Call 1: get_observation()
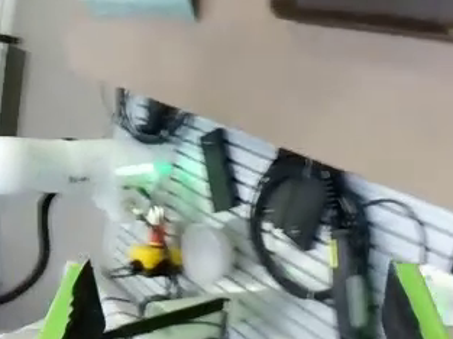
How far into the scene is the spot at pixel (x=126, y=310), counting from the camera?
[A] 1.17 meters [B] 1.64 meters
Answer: A
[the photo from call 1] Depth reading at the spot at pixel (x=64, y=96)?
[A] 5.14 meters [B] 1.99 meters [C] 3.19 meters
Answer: C
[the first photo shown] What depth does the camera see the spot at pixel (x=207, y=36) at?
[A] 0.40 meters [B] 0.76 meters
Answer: B
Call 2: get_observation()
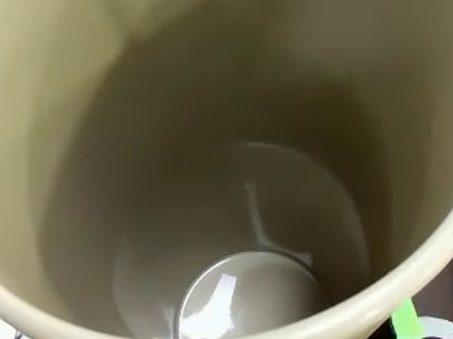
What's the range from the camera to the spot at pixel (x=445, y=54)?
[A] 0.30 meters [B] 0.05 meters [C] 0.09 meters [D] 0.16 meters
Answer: C
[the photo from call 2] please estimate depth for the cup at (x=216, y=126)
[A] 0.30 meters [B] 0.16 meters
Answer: B
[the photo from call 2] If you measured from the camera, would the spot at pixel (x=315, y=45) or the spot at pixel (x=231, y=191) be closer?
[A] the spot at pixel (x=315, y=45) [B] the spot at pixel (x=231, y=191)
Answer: A
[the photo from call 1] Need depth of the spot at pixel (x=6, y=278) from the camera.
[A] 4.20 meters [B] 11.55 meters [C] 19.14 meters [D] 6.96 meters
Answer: A
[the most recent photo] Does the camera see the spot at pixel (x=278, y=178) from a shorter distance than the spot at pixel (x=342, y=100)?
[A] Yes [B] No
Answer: B
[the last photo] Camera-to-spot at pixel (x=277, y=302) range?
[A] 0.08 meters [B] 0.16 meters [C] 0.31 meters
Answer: B
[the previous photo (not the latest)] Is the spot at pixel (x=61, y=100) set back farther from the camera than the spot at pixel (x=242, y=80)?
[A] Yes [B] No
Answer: A
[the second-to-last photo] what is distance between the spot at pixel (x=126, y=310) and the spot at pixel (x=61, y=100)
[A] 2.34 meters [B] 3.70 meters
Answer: A
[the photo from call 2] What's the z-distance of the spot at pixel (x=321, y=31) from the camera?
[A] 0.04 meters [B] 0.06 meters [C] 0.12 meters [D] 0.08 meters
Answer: C
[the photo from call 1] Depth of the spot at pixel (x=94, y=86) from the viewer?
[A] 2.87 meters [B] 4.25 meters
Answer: A
